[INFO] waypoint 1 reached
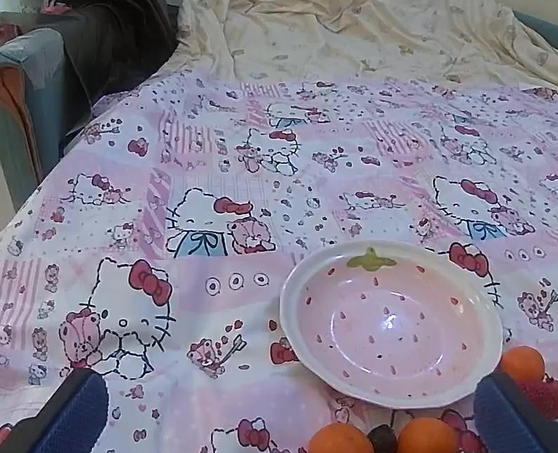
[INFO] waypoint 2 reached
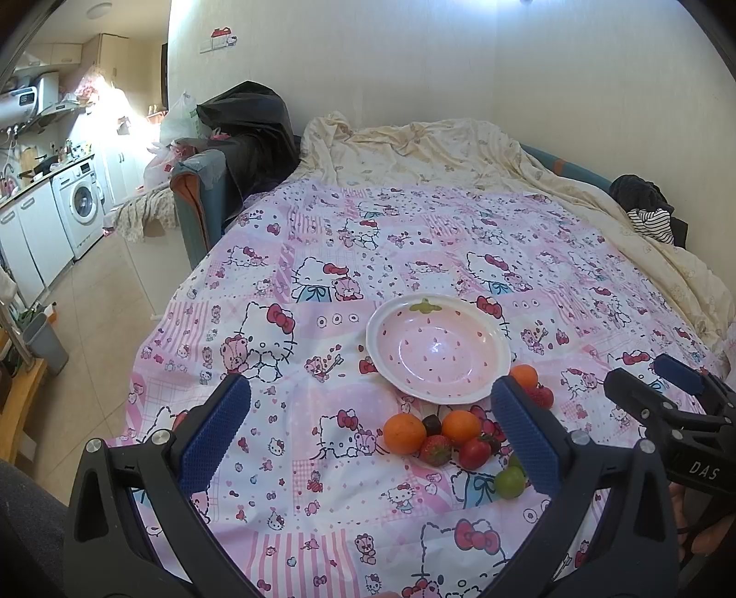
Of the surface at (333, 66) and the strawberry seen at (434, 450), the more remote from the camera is the surface at (333, 66).
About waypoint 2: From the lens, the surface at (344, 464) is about 23.7cm away.
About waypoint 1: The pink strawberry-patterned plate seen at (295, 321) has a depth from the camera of 35.3cm.
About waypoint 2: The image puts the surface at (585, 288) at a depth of 48.8cm.
